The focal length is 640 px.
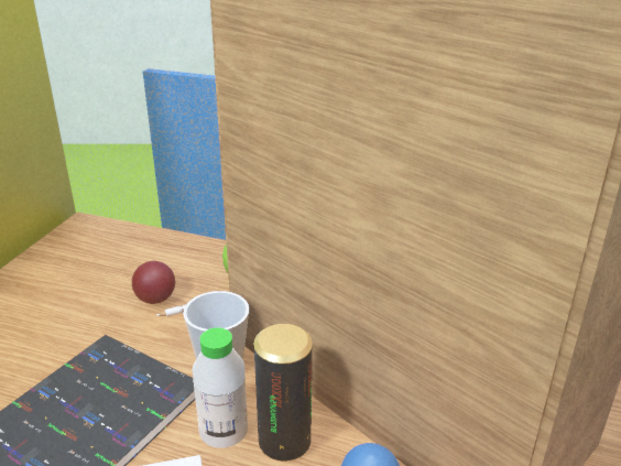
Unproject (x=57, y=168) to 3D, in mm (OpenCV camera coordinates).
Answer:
(-406, -104, 1012)

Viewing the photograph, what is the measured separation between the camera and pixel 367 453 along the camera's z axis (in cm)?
57.1

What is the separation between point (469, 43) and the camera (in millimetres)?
414

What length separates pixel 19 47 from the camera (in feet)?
2.91

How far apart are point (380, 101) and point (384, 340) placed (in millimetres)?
220

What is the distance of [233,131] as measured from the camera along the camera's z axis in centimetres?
63.1

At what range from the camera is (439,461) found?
0.59 metres

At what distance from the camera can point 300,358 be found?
564 mm

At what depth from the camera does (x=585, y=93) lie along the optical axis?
1.227 feet

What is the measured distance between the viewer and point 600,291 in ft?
1.45

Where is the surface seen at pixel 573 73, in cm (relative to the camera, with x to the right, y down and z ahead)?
(15.2, -9.2, 37.5)

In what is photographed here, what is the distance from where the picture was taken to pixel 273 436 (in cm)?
60.9

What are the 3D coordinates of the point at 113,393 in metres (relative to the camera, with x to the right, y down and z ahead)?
(-0.211, 0.173, 0.683)
